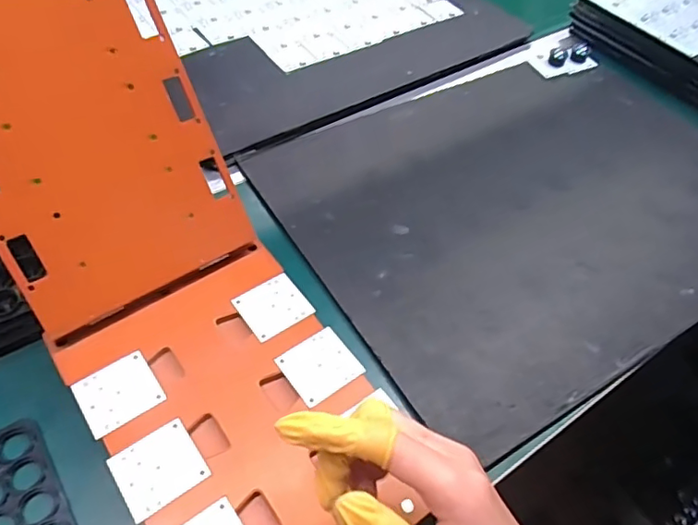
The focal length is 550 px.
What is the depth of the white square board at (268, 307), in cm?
41.1
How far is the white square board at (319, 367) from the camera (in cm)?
37.8
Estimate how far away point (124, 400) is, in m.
0.36
